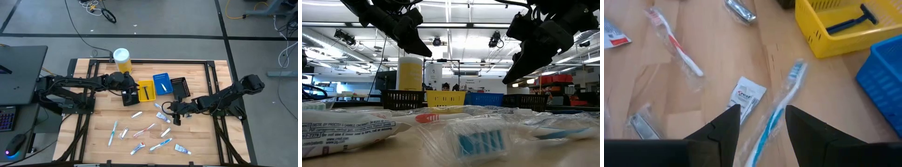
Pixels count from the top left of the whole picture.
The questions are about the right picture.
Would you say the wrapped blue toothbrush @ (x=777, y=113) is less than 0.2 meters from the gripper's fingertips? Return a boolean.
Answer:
True
